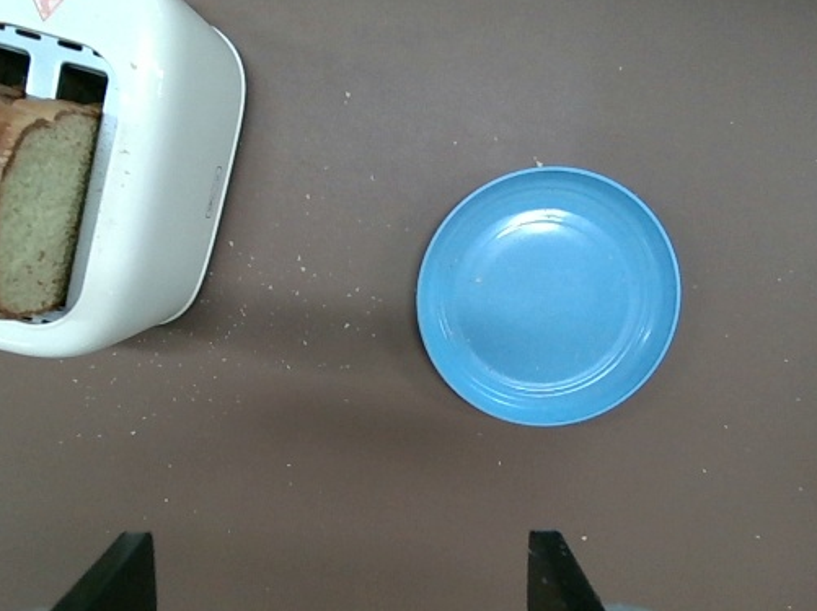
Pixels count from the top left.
Q: Compared with panning left, does panning the camera right carry less or more chance of the blue plate at (548, 297) blocking the middle of the view?
A: more
Q: Suppose the blue plate at (548, 297) gets bumped leftward in the photo. Does that move it toward the centre?
A: yes
Q: Pulling the white toaster at (168, 87) to centre it in the picture: is the leading edge its left or right side?
A: right
